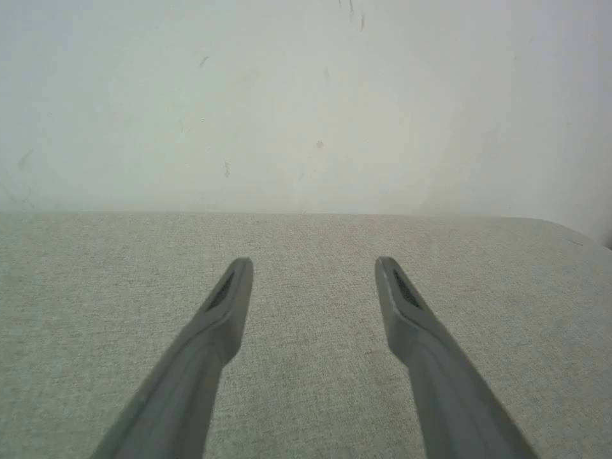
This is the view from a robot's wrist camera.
What distance separates the scuffed pale wall at (302,95) from the camera, in centimeters? Roughly is fine.
Answer:
I'd say 41 cm.
How far away does the spot at pixel (14,169) sit from the point where this was shot, in centimeters? Roughly is fine.
Answer:
It's roughly 38 cm from the lens.
Which of the spot at pixel (224,243) and the spot at pixel (349,133) is at the greater distance from the camera?
Answer:
That's the spot at pixel (349,133).
So how far is the scuffed pale wall at (302,95) from the spot at pixel (224,243), in centimeters? Roughly is fine.
Answer:
Roughly 24 cm in a straight line.
Depth estimate for the spot at pixel (76,163), please. Give it in centimeters. Roughly is fine.
Answer:
Looks like 39 cm.
